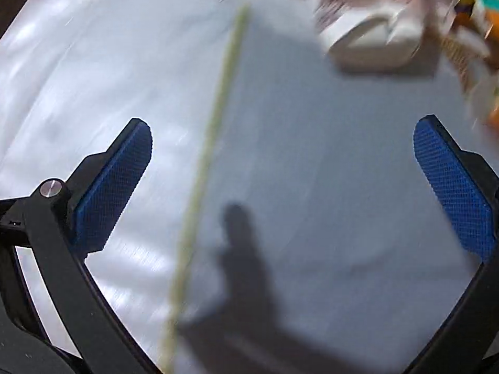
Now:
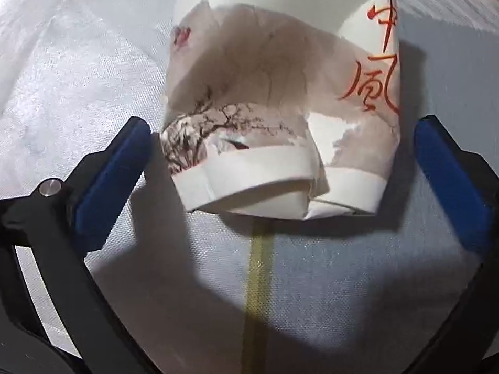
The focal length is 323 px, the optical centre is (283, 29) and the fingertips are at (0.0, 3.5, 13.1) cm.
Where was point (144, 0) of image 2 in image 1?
[143, 36]
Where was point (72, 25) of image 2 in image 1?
[87, 50]
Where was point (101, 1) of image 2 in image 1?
[111, 34]
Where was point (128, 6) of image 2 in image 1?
[129, 39]
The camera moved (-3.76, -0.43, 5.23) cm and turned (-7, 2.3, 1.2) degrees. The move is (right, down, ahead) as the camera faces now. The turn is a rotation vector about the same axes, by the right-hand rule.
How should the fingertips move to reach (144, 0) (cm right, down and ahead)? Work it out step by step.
Match in image 1: (143, 36)
Lens distortion: too large to triangulate
Depth by eye ≈ 15.1 cm
Right of the camera ≈ -7.0 cm
Down from the camera ≈ -1.5 cm
From the fingertips = (right, down, depth) - fingertips = (-7.0, -1.5, 15.1) - (0.0, 3.5, 13.1) = (-7.0, -5.0, 2.0) cm
Between the fingers? no
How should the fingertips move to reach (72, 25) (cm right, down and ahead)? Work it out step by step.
Match in image 1: (87, 50)
Lens distortion: too large to triangulate
Depth by eye ≈ 14.0 cm
Right of the camera ≈ -10.8 cm
Down from the camera ≈ -0.2 cm
From the fingertips = (right, down, depth) - fingertips = (-10.8, -0.2, 14.0) - (0.0, 3.5, 13.1) = (-10.8, -3.7, 0.9) cm
Between the fingers? no
